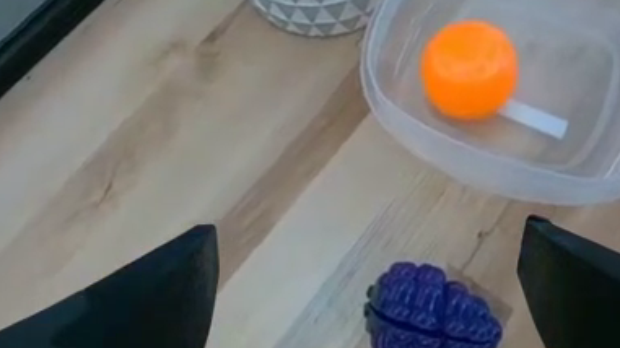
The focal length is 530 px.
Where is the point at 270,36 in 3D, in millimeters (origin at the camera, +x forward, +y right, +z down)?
(365, -27, -96)

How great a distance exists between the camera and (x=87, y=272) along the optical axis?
1.051ft

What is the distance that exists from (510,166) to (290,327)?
0.14 m

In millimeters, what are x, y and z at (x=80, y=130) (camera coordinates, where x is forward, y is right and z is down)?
(360, -157, -30)

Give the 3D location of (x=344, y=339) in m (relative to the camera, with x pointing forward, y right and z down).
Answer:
(0.282, 0.018, 0.087)

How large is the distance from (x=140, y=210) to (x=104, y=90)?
99 millimetres

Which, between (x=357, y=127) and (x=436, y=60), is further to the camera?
(x=357, y=127)

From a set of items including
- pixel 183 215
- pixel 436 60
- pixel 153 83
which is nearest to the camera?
pixel 436 60

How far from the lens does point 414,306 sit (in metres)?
0.24

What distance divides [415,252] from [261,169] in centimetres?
10.6

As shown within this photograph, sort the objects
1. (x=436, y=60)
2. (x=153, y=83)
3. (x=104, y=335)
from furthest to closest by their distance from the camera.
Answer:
(x=153, y=83) > (x=436, y=60) > (x=104, y=335)

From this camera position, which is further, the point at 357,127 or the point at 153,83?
the point at 153,83

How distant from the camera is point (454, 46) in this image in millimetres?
280

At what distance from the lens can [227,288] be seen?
11.92 inches

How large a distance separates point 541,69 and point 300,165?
0.16m

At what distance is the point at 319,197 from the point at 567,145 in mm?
145

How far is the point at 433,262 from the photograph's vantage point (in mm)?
290

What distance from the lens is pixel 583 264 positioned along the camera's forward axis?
0.273ft

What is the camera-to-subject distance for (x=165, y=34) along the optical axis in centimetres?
38.1

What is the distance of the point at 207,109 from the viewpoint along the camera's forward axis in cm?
35.0

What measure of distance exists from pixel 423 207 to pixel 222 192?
12.2 cm

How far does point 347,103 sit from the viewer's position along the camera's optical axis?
1.101ft

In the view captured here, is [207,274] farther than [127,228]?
No
